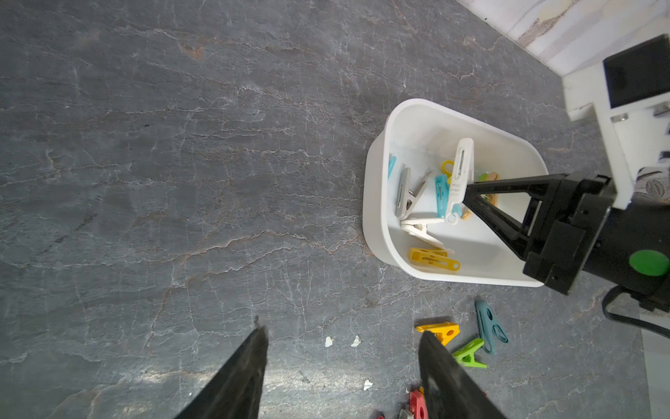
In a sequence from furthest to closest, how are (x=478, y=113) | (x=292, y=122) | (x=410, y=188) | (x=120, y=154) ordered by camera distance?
(x=478, y=113) → (x=410, y=188) → (x=292, y=122) → (x=120, y=154)

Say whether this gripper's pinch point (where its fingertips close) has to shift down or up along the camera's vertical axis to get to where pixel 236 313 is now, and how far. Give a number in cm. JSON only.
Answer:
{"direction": "down", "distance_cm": 3.5}

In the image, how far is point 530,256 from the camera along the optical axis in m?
0.175

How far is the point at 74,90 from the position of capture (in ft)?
0.600

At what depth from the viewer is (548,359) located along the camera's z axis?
13.39 inches

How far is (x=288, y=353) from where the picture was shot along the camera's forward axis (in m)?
0.212

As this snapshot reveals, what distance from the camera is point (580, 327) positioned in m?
0.380

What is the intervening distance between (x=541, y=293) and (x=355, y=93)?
15.29 inches

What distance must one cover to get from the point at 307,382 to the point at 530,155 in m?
0.352

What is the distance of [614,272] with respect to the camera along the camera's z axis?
15.1 centimetres

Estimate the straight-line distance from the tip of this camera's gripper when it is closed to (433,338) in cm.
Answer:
3.6

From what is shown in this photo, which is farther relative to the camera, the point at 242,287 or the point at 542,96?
the point at 542,96

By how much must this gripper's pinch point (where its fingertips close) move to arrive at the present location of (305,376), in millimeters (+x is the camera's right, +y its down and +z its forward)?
(-33, 95, 119)

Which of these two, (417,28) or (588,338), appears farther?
(588,338)

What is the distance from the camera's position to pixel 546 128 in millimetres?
433

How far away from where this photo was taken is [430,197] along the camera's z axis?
0.298 meters

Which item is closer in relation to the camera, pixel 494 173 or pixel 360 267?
pixel 360 267

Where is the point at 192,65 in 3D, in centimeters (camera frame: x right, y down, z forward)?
(-13.8, -12.5, 21.8)

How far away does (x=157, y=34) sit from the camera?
21.1 cm

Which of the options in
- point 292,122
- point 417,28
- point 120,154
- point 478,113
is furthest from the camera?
point 478,113

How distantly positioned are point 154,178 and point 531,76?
60.6cm

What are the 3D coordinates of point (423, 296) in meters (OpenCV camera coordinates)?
(0.097, 0.098, 0.275)

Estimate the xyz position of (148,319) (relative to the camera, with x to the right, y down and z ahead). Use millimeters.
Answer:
(-148, 80, 179)

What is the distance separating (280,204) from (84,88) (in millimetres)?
174

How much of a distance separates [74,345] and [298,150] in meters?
0.218

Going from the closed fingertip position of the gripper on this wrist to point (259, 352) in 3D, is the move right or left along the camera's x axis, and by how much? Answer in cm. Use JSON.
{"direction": "left", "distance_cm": 3.3}

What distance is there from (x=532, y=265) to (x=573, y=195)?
56 millimetres
